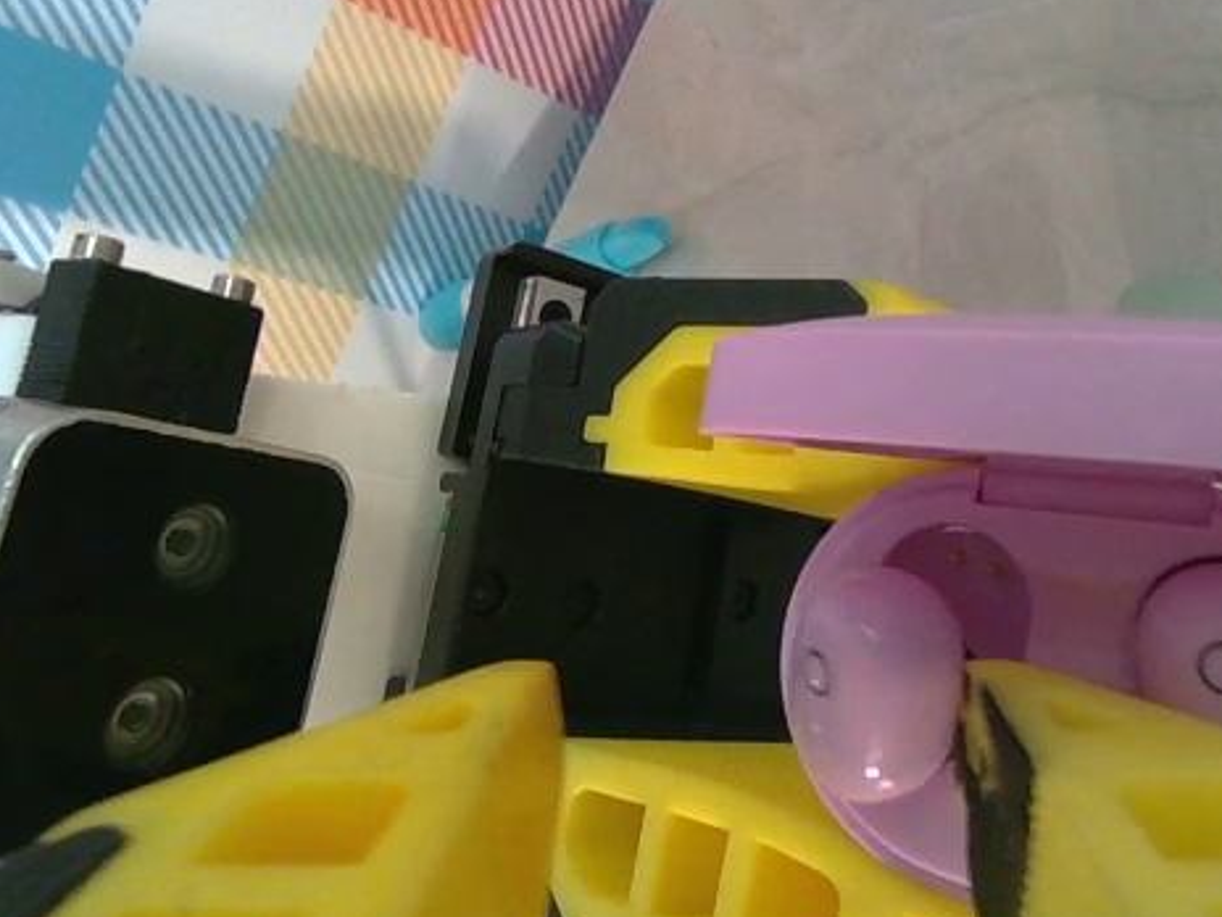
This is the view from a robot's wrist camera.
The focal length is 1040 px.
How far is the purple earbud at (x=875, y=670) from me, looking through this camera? ~9.1cm
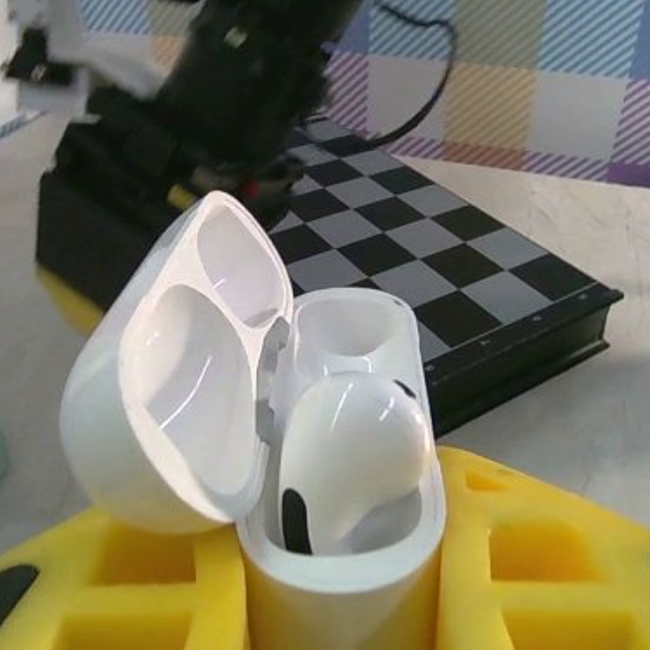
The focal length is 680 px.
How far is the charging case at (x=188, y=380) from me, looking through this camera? ~7.2cm
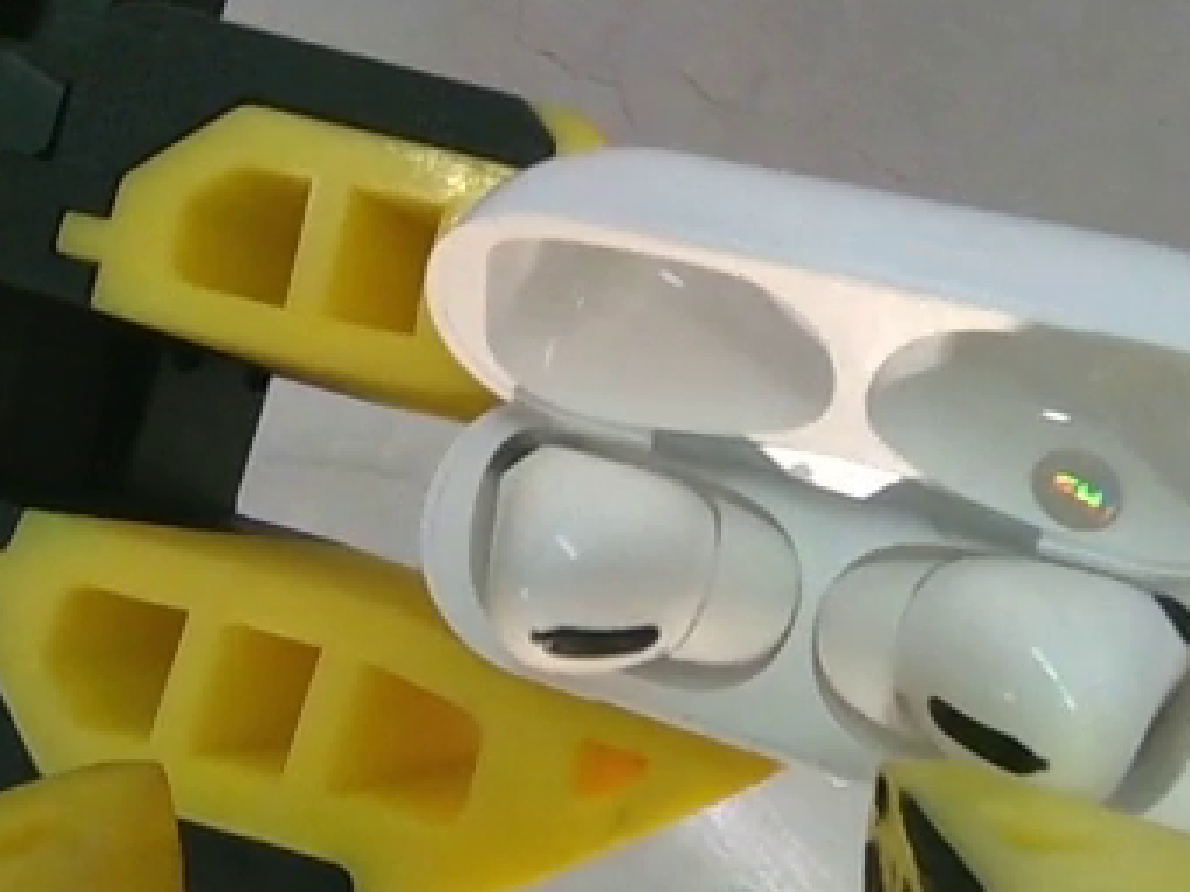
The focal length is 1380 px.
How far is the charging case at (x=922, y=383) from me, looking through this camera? ~8.8cm
